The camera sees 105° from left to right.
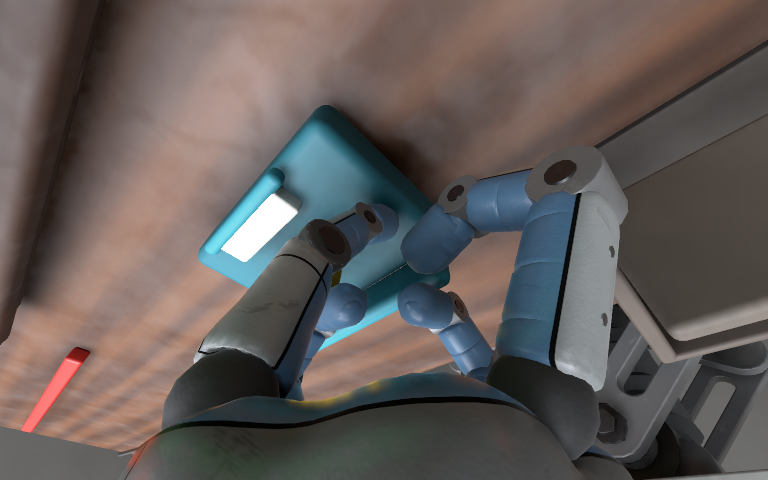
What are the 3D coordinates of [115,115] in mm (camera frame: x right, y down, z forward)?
(-120, -56, 133)

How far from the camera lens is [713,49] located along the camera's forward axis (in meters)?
0.106

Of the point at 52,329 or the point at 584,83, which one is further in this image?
the point at 52,329

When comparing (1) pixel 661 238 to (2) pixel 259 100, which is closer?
(1) pixel 661 238

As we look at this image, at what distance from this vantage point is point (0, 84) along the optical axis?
3.52 inches

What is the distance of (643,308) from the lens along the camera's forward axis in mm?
114

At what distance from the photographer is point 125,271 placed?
0.678 ft

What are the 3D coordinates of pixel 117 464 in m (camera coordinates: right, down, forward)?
(-1.214, 1.023, 1.352)

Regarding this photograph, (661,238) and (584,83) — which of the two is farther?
(584,83)

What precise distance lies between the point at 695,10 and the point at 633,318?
11.0cm

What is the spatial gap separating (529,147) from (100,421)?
669 millimetres

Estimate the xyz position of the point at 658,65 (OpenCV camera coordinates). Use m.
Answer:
(0.102, -0.065, 0.110)

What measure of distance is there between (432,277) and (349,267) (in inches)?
1.83

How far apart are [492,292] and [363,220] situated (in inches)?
5.40

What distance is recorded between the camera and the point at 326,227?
0.080m

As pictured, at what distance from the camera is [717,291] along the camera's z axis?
74mm

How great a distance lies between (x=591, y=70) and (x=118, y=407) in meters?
0.601

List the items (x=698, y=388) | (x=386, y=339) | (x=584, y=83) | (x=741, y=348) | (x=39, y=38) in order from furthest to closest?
(x=698, y=388) > (x=741, y=348) > (x=386, y=339) > (x=584, y=83) > (x=39, y=38)

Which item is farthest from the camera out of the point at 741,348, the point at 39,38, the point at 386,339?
the point at 741,348

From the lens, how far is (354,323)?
0.344 feet

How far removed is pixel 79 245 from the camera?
191 mm

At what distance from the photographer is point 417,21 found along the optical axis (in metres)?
0.105

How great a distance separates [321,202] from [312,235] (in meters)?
0.056
